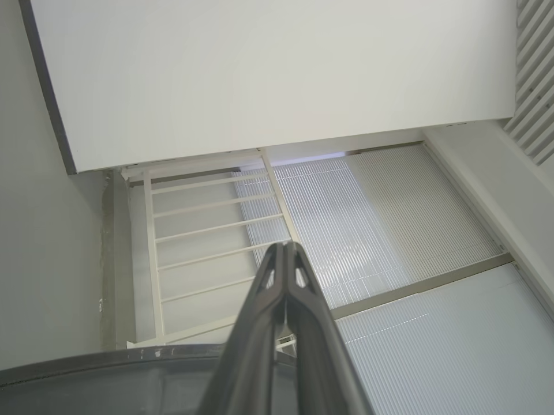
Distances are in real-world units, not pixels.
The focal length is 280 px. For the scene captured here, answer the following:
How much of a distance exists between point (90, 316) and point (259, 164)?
1095mm

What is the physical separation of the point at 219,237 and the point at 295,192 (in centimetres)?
51.3

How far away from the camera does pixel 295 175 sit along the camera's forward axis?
5.640 feet

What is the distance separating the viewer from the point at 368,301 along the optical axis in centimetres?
134.1

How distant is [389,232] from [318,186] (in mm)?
483

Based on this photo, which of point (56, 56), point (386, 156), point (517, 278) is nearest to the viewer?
point (56, 56)

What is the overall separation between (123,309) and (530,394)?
1809 mm

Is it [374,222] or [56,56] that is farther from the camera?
[374,222]

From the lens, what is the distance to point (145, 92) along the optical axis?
1.22 metres

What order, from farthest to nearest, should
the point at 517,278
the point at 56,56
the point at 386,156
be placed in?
1. the point at 386,156
2. the point at 517,278
3. the point at 56,56

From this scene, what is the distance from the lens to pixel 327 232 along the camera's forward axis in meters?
1.53

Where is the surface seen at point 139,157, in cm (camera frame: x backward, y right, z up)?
(-129.1, -62.4, 22.8)

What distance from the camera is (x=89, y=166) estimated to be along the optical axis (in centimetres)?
127.0

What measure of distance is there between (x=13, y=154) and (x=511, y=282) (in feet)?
7.29

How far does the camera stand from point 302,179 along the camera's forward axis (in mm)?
1707

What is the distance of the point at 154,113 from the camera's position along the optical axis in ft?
4.11

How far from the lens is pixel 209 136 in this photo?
1.30 metres

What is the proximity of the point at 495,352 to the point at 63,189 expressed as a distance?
6.649ft

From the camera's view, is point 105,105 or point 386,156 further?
point 386,156

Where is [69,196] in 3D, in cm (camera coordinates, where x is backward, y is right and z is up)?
(-119.7, -86.9, 4.7)

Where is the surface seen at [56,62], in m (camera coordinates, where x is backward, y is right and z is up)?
(-1.133, -0.897, 0.591)

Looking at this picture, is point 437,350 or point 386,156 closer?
point 437,350

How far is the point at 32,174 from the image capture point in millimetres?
984
